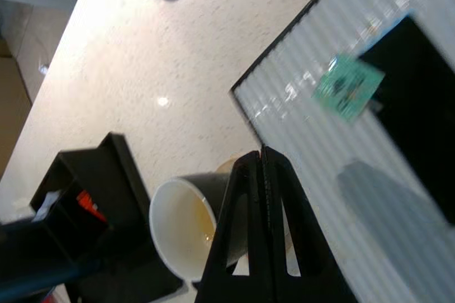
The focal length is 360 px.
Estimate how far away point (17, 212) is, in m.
0.880
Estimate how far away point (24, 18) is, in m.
2.356
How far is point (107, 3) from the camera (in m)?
0.493
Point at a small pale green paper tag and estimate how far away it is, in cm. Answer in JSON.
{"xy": [350, 80], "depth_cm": 13.8}
